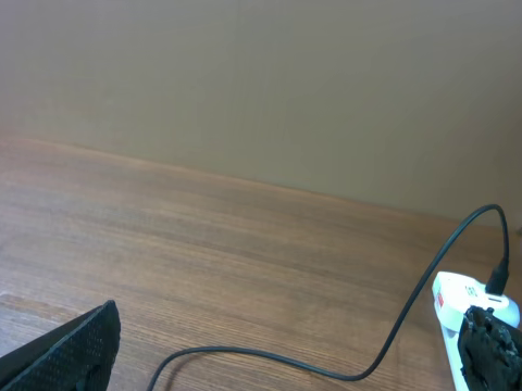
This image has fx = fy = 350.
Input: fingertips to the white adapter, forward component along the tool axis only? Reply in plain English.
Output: Close to 19.2 cm.
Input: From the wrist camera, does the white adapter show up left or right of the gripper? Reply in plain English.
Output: From what I can see, right.
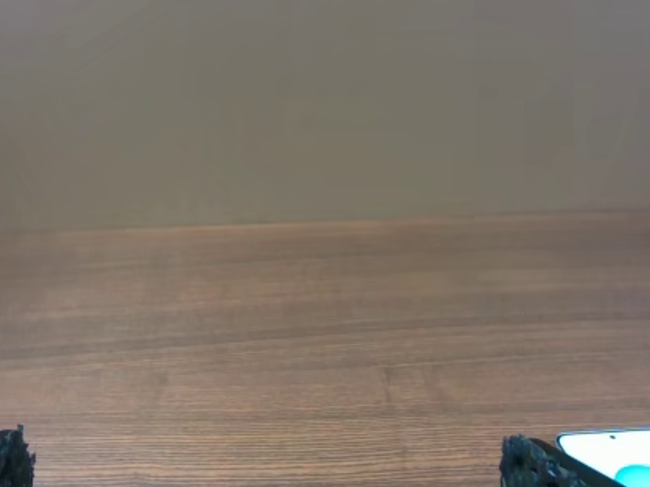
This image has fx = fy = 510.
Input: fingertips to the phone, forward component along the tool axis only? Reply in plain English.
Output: Close to 14.6 cm.
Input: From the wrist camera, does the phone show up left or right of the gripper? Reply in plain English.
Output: From what I can see, right.
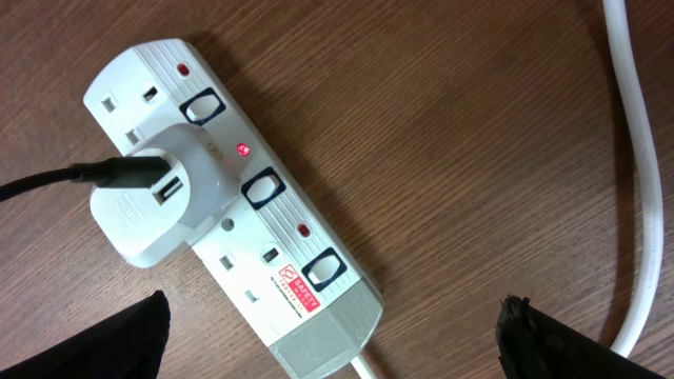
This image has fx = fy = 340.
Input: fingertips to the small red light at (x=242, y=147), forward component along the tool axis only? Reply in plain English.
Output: Close to 10.4 cm.
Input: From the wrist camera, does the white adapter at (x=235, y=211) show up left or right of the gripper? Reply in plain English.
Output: From what I can see, left.
